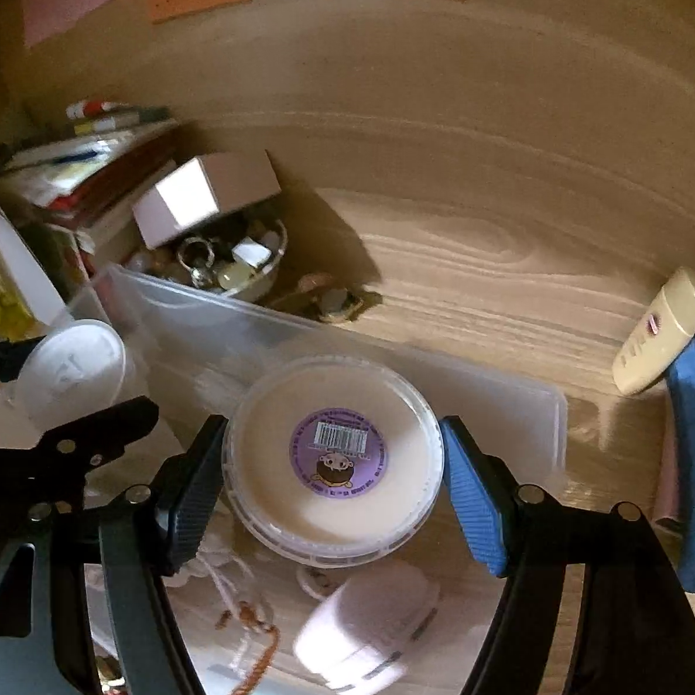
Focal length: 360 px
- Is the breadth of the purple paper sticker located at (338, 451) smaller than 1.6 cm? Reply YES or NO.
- NO
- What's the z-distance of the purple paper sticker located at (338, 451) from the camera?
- 10.6 cm
